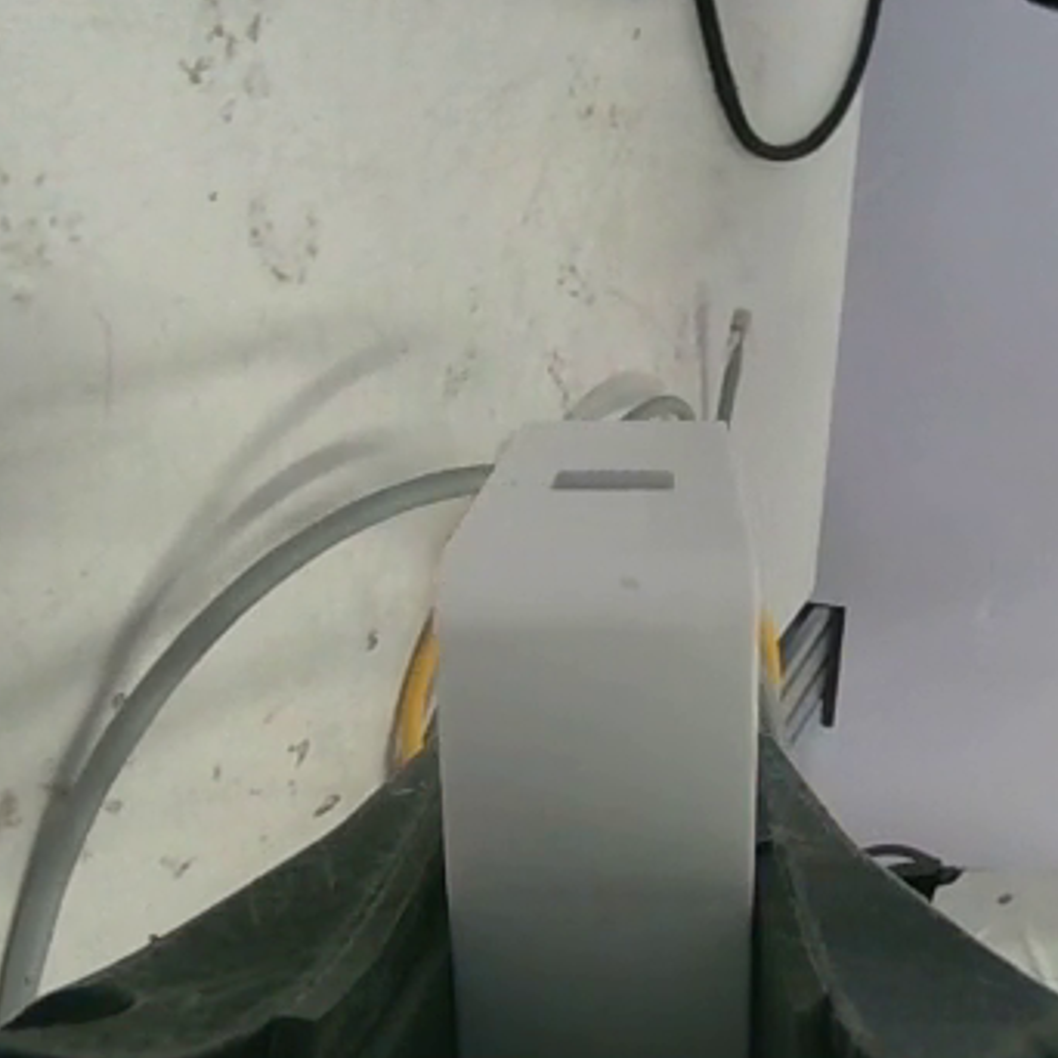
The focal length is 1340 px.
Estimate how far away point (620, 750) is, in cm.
9.4
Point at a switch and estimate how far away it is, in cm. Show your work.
Position in the image: (598, 774)
Opposite edges: (447, 877), (753, 869)
Size in pixels = √((753 - 447)² + (877 - 869)²) = 306 px
Actual size ≈ 2.2 cm
Depth = focal length · actual size / size in pixels = 1340 · 2.2 / 306 = 9.6 cm
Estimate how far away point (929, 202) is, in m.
0.77
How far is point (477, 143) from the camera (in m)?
0.36
